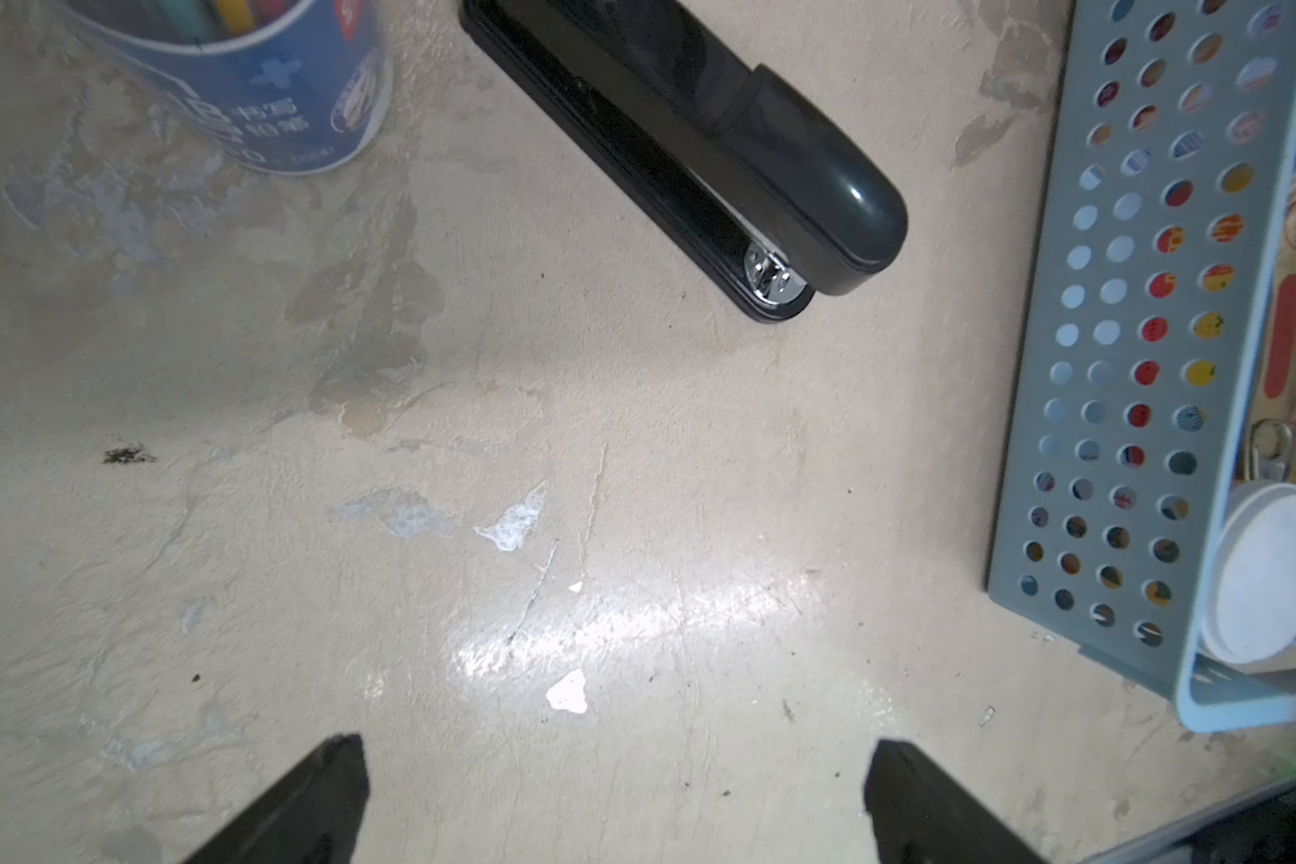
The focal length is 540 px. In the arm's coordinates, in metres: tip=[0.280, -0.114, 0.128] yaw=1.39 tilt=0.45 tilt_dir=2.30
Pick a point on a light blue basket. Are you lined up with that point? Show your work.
Light blue basket: at (1186, 84)
Going straight down, the gripper lands at: (538, 570)
Error right in the image ≈ 0.222 m
Error up in the image ≈ 0.163 m
Image right, in the arm's axes = (cos(yaw), sin(yaw)) = (cos(1.39), sin(1.39)) = (0.180, 0.984)
Image up, in the arm's axes = (-sin(yaw), cos(yaw)) = (-0.984, 0.180)
Move = error right · image right + error up · image up = 0.222 · (0.180, 0.984) + 0.163 · (-0.984, 0.180) = (-0.120, 0.248) m
Goal = tip + move = (0.280, -0.114) + (-0.120, 0.248) = (0.160, 0.134) m
Distance to move = √((-0.120)² + 0.248²) = 0.276 m
Lined up (within 0.02 m)? 0.276 ≥ 0.02, so no
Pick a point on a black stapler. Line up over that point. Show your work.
Black stapler: at (772, 201)
Going straight down, the gripper lands at: (538, 570)
Error right in the image ≈ 0.061 m
Error up in the image ≈ 0.114 m
Image right, in the arm's axes = (cos(yaw), sin(yaw)) = (cos(1.39), sin(1.39)) = (0.180, 0.984)
Image up, in the arm's axes = (-sin(yaw), cos(yaw)) = (-0.984, 0.180)
Move = error right · image right + error up · image up = 0.061 · (0.180, 0.984) + 0.114 · (-0.984, 0.180) = (-0.101, 0.081) m
Goal = tip + move = (0.280, -0.114) + (-0.101, 0.081) = (0.179, -0.033) m
Distance to move = √((-0.101)² + 0.081²) = 0.129 m
Already lined up (within 0.02 m)? 0.129 ≥ 0.02, so no
